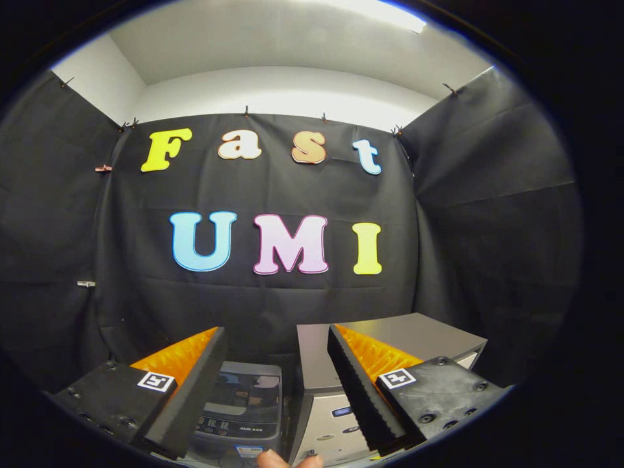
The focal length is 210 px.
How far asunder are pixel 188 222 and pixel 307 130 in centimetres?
91.6

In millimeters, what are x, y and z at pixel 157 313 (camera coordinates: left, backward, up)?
(694, -722, -421)

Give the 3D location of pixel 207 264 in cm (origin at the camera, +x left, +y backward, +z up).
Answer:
(46.2, -85.3, -15.6)

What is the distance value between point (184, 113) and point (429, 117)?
1506mm

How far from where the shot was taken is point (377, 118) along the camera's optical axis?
135.5cm

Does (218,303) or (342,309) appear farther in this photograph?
(342,309)

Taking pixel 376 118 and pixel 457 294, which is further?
pixel 376 118

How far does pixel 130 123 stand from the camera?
883 mm

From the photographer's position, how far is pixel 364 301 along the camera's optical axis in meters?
1.01

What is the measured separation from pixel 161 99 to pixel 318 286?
6.122 feet

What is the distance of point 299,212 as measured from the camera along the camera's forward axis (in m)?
1.03

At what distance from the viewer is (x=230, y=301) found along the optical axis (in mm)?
847

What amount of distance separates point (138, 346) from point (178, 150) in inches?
48.76

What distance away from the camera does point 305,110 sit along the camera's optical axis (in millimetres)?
1213

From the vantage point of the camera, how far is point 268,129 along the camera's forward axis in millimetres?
1102

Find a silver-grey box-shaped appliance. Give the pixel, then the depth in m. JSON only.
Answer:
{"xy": [402, 338], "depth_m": 0.366}

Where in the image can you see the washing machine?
(243,406)

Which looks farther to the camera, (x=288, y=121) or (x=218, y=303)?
(x=288, y=121)

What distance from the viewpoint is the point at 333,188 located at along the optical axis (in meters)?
1.11
